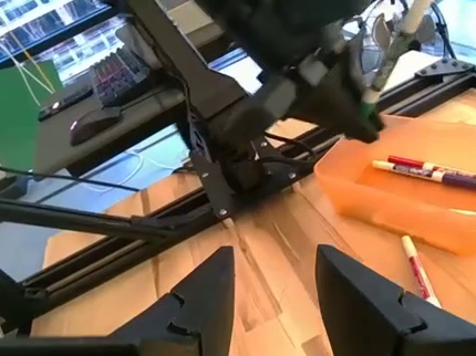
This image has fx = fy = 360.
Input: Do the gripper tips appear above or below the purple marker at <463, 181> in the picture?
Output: The gripper tips appear below the purple marker at <463, 181> in the picture.
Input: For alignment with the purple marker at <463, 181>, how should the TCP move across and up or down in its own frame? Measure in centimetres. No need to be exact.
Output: You'd move 23 cm right and 7 cm down.
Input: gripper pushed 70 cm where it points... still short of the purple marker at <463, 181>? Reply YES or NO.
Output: NO
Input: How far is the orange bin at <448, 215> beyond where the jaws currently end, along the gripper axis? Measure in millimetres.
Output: The orange bin at <448, 215> is 191 mm ahead.
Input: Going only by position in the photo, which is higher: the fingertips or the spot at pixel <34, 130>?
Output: In the photo, the spot at pixel <34, 130> appears higher than the fingertips.
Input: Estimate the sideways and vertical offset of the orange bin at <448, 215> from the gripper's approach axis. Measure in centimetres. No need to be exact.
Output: The gripper should go 17 cm right and 7 cm down.
